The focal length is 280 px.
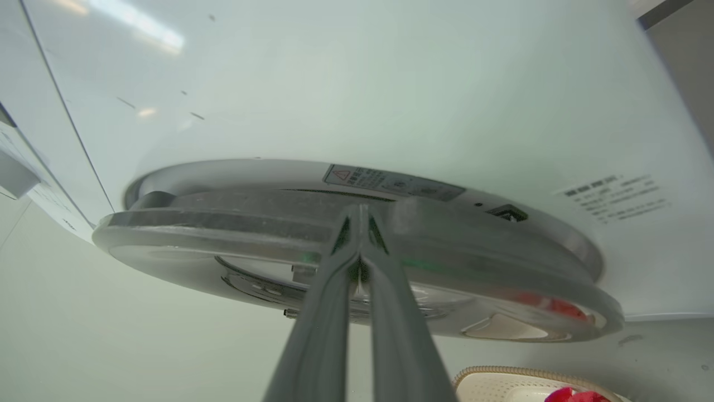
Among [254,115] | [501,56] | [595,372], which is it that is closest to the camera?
[501,56]

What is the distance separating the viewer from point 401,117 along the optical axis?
4.23 inches

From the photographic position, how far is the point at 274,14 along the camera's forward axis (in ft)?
0.263

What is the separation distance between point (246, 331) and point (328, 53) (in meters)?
0.521

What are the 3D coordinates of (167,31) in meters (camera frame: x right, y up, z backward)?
(-0.061, 0.055, -0.088)

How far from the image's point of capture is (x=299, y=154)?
0.136 metres

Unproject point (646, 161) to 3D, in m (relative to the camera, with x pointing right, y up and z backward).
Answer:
(0.126, 0.016, -0.112)

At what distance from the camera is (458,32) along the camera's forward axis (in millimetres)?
78

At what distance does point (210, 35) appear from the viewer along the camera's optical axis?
88 mm

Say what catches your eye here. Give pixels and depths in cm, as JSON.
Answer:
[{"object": "white washing machine", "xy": [391, 84], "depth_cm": 9.5}]

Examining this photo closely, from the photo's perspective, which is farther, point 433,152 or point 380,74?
point 433,152

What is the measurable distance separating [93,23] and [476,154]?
15.0cm

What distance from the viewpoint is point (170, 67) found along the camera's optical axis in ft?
0.329

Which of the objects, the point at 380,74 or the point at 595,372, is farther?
the point at 595,372

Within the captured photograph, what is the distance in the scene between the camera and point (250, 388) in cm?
47.7

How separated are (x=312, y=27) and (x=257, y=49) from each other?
2.1 cm

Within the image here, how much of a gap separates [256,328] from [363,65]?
514 millimetres

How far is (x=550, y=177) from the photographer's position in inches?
4.94
